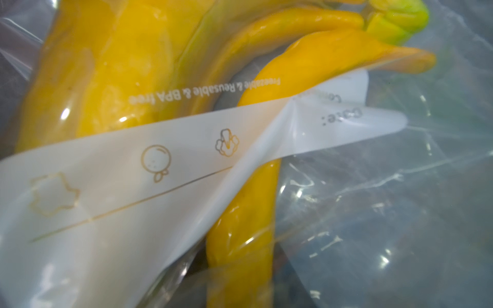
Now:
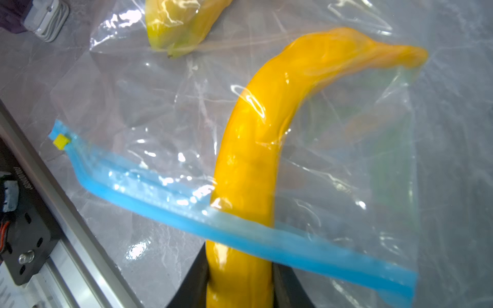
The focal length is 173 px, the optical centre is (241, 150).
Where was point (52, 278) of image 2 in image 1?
out of view
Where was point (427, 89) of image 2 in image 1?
[358, 288]
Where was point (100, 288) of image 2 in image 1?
out of view
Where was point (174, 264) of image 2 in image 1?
out of view
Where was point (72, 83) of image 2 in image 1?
out of view
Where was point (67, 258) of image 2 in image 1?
out of view
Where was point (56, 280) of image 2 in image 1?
out of view
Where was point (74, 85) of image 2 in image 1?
out of view
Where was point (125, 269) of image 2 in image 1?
out of view
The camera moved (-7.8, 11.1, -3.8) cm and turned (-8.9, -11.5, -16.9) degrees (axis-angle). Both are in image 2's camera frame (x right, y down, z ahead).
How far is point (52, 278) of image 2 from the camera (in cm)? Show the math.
Match in image 1: out of view, so can't triangulate
Estimated depth: about 19.0 cm
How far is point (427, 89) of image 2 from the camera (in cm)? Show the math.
Match in image 1: (358, 288)
Lens distortion: small, but non-square pixels can throw off triangulation
Estimated depth: about 12.5 cm
